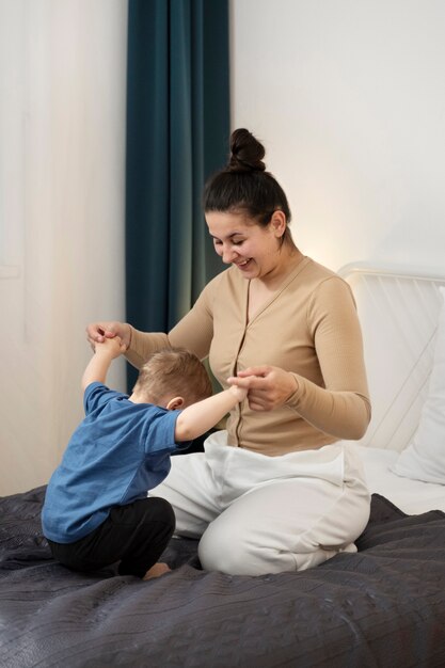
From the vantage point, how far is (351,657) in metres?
1.56

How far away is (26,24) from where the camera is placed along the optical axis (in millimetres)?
2900

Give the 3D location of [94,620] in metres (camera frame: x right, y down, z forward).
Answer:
(-0.21, 0.47, 1.55)

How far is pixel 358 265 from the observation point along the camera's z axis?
3.12 m

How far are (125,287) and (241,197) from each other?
4.46 feet

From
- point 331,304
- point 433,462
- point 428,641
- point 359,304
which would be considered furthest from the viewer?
point 359,304

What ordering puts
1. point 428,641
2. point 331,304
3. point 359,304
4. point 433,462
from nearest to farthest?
point 428,641 → point 331,304 → point 433,462 → point 359,304

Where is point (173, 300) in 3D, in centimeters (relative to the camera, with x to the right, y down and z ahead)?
(-18, -12, 340)

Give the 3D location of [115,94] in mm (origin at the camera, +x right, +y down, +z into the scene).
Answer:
(-373, -838, 3332)

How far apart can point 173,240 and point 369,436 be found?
3.22ft

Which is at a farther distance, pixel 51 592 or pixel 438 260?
pixel 438 260

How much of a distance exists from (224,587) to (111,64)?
2161mm

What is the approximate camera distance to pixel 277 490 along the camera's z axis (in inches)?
77.7

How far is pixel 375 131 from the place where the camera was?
3.11 metres

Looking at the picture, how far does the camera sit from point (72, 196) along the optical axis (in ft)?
10.4

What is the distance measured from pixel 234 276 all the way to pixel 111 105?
1.24 meters

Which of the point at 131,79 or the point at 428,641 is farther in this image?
the point at 131,79

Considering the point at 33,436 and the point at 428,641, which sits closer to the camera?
the point at 428,641

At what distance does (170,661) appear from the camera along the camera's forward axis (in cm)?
146

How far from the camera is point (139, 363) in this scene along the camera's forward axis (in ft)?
7.88

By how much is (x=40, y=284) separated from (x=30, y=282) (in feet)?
0.10

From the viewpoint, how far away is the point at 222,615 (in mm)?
1563

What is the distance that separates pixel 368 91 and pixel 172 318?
103cm
